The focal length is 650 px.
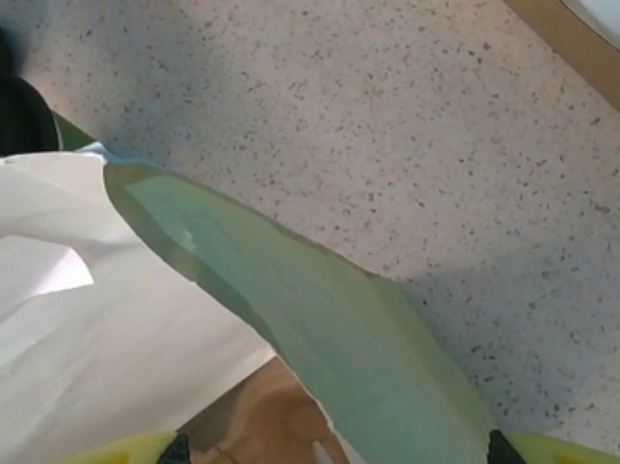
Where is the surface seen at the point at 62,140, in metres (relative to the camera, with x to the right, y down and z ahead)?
(-0.118, -0.044, 0.311)

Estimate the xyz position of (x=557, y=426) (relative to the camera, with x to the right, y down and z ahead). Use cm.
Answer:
(12.2, 9.6, 31.9)

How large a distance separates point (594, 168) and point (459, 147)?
70 mm

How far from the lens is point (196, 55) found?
0.41m

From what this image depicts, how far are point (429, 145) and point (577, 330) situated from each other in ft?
0.41

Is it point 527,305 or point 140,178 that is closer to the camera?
point 140,178

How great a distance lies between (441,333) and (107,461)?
0.910 ft

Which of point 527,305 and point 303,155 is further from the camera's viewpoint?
point 303,155

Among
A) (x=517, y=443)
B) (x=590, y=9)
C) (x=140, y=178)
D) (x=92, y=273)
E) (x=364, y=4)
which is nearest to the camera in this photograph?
(x=517, y=443)

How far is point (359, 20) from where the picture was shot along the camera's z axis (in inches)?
14.97

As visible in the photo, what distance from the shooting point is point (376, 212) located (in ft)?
1.18

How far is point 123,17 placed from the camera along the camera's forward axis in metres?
0.42

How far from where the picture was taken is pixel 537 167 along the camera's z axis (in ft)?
1.12

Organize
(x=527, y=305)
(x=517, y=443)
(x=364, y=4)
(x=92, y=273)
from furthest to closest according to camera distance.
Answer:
1. (x=364, y=4)
2. (x=527, y=305)
3. (x=92, y=273)
4. (x=517, y=443)

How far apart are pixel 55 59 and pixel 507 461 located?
0.43 meters

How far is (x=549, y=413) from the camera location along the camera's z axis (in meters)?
0.32

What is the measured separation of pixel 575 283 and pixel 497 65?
0.411 ft

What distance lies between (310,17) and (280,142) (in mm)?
79

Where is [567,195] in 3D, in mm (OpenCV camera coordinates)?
(134, -19, 334)

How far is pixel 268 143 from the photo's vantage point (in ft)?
1.26

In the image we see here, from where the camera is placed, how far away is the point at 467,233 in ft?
1.13

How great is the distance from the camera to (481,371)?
33.3 cm

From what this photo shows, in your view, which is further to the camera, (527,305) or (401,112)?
(401,112)
